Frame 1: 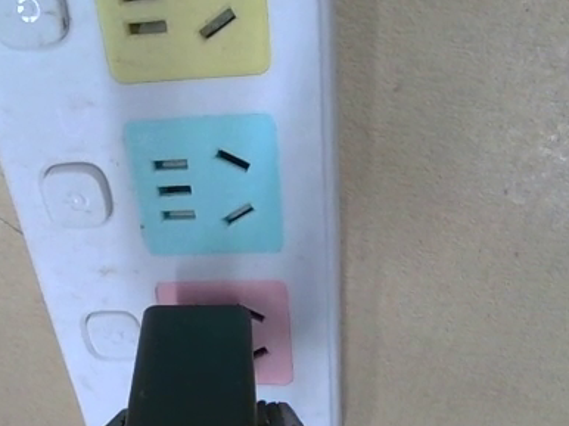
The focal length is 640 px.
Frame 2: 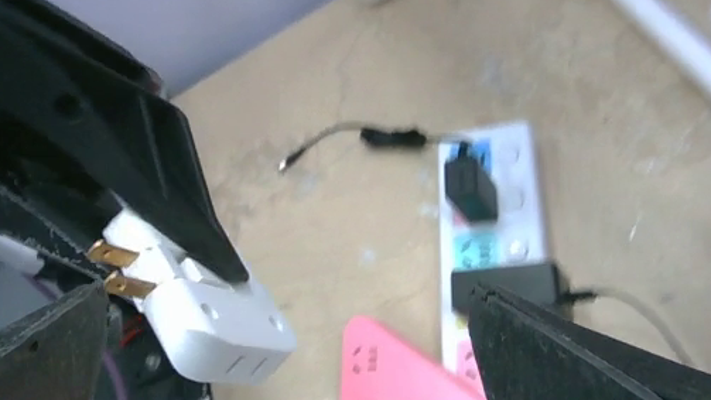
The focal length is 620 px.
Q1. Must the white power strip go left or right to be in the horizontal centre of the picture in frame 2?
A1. Left

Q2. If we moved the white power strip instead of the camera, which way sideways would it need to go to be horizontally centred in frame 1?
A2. Right

